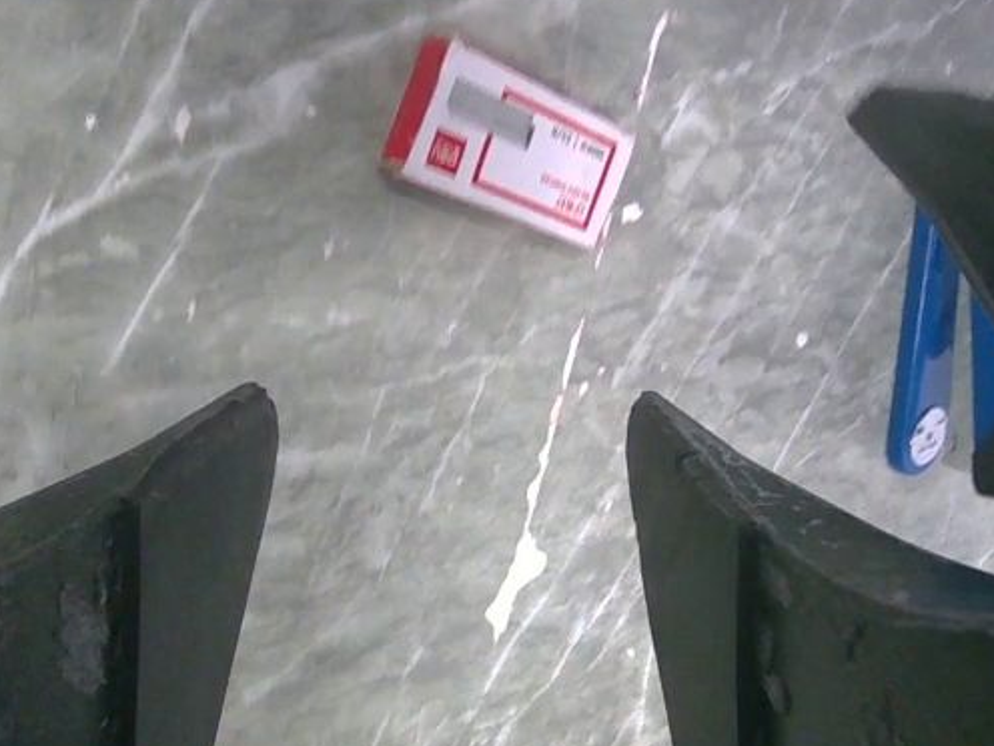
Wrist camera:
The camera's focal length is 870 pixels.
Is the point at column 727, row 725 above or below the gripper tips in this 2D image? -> Below
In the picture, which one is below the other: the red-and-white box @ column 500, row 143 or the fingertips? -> The fingertips
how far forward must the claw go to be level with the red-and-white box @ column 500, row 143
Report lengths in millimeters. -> 99 mm
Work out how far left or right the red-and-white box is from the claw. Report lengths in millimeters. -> Right: 10 mm
